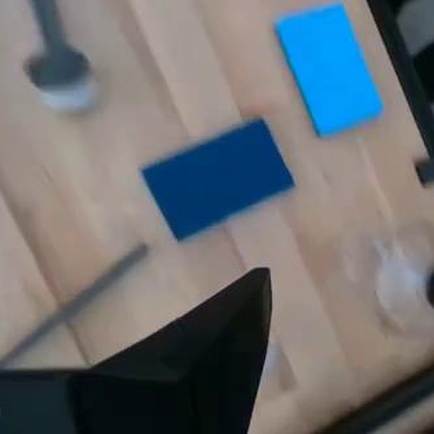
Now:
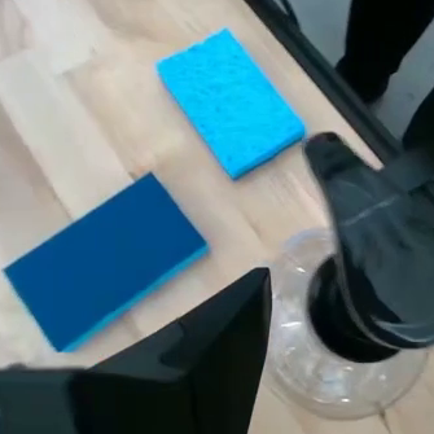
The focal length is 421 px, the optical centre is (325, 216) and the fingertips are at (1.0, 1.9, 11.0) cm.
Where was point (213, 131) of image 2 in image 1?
[311, 92]
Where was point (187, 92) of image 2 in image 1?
[298, 53]
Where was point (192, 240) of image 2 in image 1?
[282, 181]
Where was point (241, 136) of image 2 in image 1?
[332, 103]
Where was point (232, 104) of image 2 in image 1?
[331, 73]
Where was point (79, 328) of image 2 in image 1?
[193, 227]
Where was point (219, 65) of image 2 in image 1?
[329, 36]
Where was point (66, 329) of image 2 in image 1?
[184, 226]
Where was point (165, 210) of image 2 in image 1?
[267, 153]
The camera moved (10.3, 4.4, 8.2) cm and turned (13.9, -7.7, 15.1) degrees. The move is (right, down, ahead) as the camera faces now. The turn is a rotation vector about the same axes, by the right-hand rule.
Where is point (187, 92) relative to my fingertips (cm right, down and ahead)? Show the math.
Match in image 1: (298, 53)
Lens distortion: small
With the camera's turn undone = (298, 53) rotated by (-13.9, 7.7, -15.1) degrees = (328, 166)
Shift in x = 328 − 187 = 141 px
Pixels from centre = 328 − 325 = 3 px
Depth = (focal length × move right − pixels from centre × move ahead) / shift = (421 × 10.3 − 3 × 8.2) / 141 = (4336.3 − 24.6) / 141 = 4311.7 / 141 = 30.6 cm
Right of the camera ≈ -10.2 cm
Down from the camera ≈ -9.1 cm
Offset = (right, down, depth) − fingertips = (-10.2, -9.1, 30.6) − (1.0, 1.9, 11.0) = (-11.2, -11.0, 19.6) cm
Between the fingers? no
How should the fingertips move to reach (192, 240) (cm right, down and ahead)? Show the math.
Match in image 1: (282, 181)
Lens distortion: small
With the camera's turn undone = (282, 181) rotated by (-13.9, 7.7, -15.1) degrees = (344, 288)
Shift in x = 344 − 192 = 152 px
Pixels from centre = 344 − 325 = 19 px
Depth = (focal length × move right − pixels from centre × move ahead) / shift = (421 × 10.3 − 19 × 8.2) / 152 = (4336.3 − 155.8) / 152 = 4180.5 / 152 = 27.5 cm
Right of the camera = (x − centre x) × depth / focal length = (192 − 325) × 27.5 / 421 = -8.7 cm
Down from the camera = (y − centre y) × depth / focal length = (240 − 216) × 27.5 / 421 = 1.6 cm
Offset = (right, down, depth) − fingertips = (-8.7, 1.6, 27.5) − (1.0, 1.9, 11.0) = (-9.7, -0.3, 16.5) cm
Between the fingers? no
